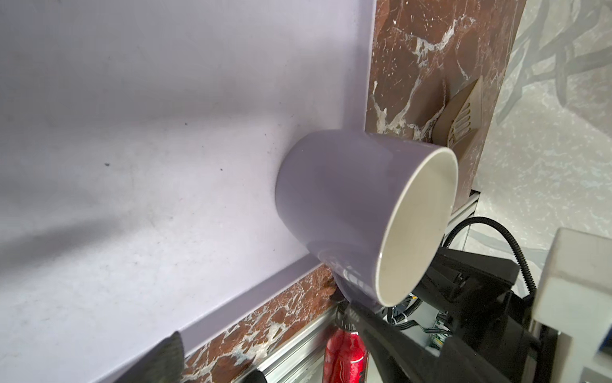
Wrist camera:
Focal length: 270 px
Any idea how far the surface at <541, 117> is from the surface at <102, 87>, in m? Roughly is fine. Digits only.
0.68
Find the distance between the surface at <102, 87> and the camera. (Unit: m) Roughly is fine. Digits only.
0.11
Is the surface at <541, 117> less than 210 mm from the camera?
No
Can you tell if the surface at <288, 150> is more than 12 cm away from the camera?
Yes
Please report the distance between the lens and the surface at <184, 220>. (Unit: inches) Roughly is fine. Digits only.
6
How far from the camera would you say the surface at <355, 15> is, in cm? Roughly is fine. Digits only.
18
